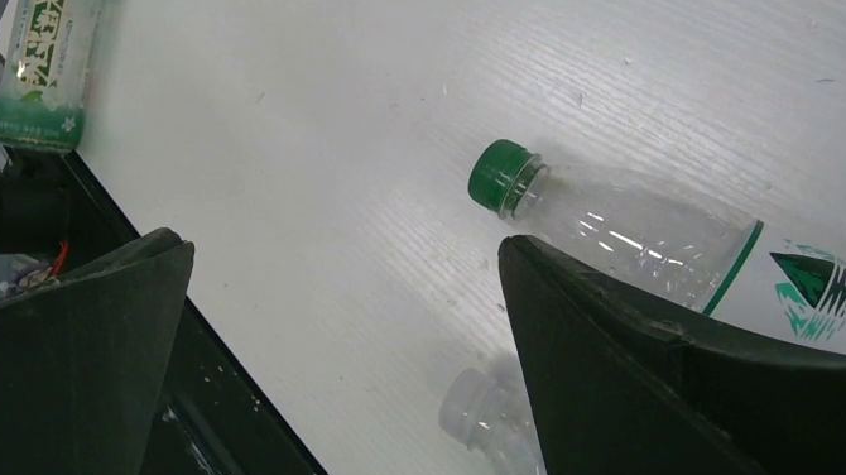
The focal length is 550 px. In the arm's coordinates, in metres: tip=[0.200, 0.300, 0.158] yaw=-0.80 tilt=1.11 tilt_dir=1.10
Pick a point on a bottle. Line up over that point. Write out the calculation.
Bottle: pixel (38, 115)
Going straight down, the gripper lands at: (507, 248)
Gap right in the picture ≈ -0.349 m
Gap up in the picture ≈ 0.102 m
Picture right, in the arm's axes = (cos(yaw), sin(yaw)) = (cos(-0.80), sin(-0.80)) = (0.697, -0.717)
Picture up, in the arm's axes = (-sin(yaw), cos(yaw)) = (0.717, 0.697)
Move = gap right * picture right + gap up * picture up = -0.349 * (0.697, -0.717) + 0.102 * (0.717, 0.697) = (-0.170, 0.321) m
Goal = tip + move = (0.200, 0.300) + (-0.170, 0.321) = (0.030, 0.621) m
Length of the move = sqrt((-0.170)^2 + 0.321^2) = 0.363 m
Lined up before the move (within 0.02 m)? 0.363 >= 0.02, so no
